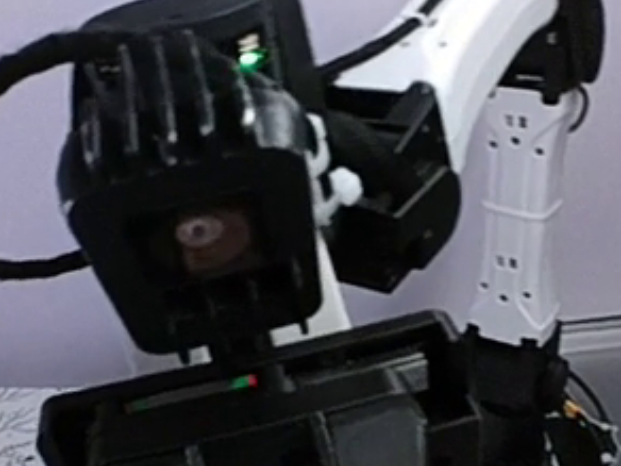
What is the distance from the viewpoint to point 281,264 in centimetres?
11.4

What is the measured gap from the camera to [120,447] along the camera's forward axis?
5.50 inches

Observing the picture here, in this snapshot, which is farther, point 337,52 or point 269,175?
point 337,52

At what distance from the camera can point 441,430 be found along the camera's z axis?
16.2 centimetres

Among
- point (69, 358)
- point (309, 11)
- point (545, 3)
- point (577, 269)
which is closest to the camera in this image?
point (545, 3)

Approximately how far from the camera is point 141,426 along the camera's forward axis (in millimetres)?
145

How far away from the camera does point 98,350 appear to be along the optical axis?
829mm

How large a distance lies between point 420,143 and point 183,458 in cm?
17.9

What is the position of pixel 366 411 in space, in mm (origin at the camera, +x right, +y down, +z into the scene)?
(11, 36, 142)

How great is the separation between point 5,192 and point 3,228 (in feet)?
0.146

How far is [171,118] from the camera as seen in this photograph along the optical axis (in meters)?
0.091

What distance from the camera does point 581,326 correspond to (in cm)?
80.4

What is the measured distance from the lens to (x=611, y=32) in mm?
681

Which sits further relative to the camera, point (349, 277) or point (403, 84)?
point (403, 84)

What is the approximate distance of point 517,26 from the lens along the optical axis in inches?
14.79

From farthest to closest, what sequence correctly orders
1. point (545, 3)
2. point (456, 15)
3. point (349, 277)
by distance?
point (545, 3)
point (456, 15)
point (349, 277)

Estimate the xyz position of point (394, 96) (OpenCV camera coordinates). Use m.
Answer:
(0.036, -0.059, 0.311)

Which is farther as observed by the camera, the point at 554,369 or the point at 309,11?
the point at 309,11

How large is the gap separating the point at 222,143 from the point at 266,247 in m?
0.022

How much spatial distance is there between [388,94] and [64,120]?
1.645 ft

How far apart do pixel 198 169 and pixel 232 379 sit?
0.075m

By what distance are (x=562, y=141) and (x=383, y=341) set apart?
0.358 m

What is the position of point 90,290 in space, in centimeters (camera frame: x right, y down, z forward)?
(-25.1, 6.5, 80.0)
